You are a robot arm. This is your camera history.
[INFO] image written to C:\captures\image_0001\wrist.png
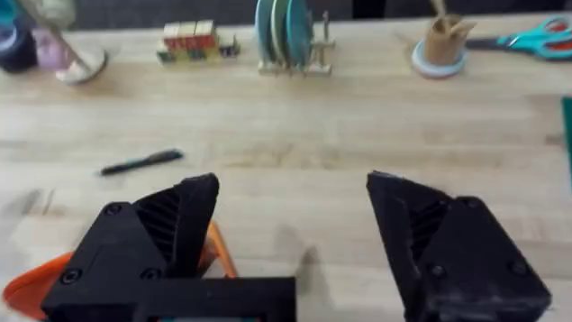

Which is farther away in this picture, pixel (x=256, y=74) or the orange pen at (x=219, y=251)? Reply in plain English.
Pixel (x=256, y=74) is deeper.
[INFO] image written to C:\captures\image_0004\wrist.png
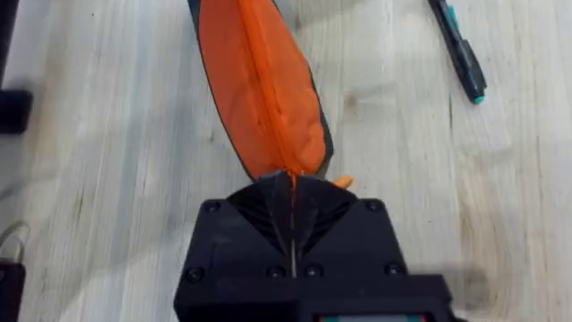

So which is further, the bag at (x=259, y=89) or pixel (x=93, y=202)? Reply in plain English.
pixel (x=93, y=202)
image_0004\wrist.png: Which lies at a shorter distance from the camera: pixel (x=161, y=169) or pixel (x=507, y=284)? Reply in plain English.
Going with pixel (x=507, y=284).
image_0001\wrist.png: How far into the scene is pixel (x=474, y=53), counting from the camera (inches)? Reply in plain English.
The depth is 22 inches.
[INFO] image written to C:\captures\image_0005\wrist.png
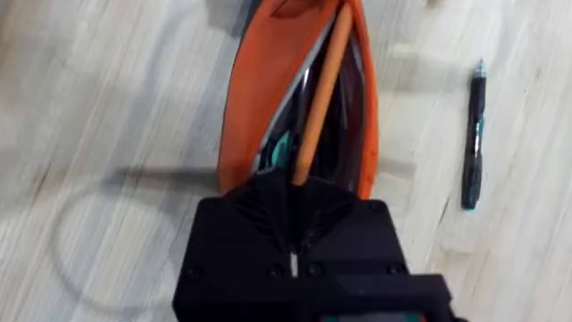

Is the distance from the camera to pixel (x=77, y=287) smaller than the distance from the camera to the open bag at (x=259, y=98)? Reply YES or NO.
NO
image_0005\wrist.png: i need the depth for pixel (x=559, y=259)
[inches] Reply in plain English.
Maybe 14 inches.
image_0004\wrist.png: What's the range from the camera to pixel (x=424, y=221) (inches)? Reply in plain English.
Pixel (x=424, y=221) sits about 10 inches away.
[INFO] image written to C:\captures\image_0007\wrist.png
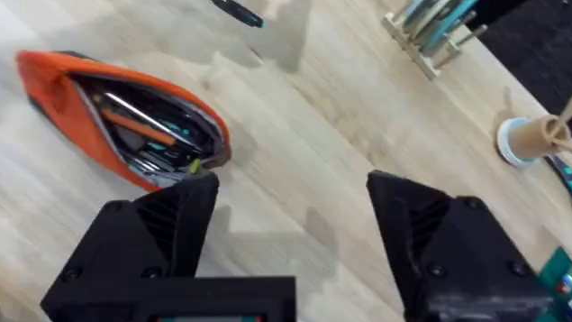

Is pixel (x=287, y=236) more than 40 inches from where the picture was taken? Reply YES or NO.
NO
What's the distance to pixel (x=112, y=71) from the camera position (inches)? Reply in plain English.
Approximately 12 inches.
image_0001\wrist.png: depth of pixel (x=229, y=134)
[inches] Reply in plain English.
Pixel (x=229, y=134) sits about 21 inches away.
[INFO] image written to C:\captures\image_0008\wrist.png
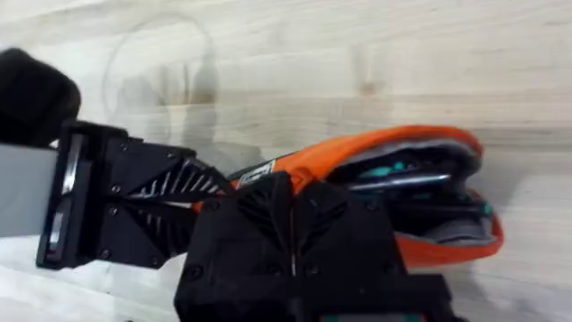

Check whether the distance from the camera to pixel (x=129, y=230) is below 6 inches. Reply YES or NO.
NO
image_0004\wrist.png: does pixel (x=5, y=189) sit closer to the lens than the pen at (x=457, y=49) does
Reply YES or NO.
NO
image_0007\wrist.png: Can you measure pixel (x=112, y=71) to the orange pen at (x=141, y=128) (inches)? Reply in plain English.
Somewhere around 3 inches.
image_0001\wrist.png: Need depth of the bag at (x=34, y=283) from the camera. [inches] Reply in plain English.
Estimated at 15 inches.
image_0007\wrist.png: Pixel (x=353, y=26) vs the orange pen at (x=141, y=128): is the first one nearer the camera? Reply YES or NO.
NO
